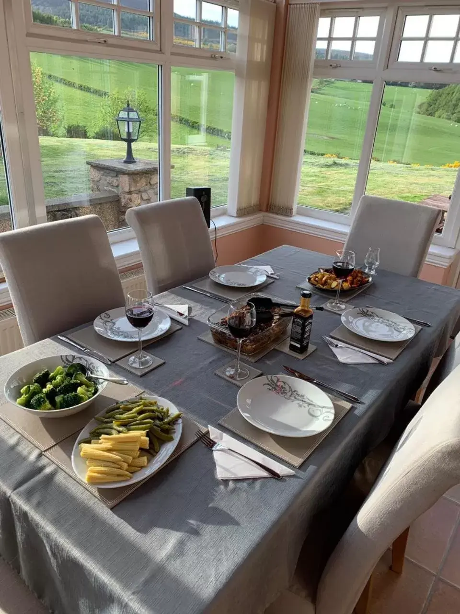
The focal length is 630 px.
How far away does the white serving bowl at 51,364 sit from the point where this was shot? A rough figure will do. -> around 5 ft
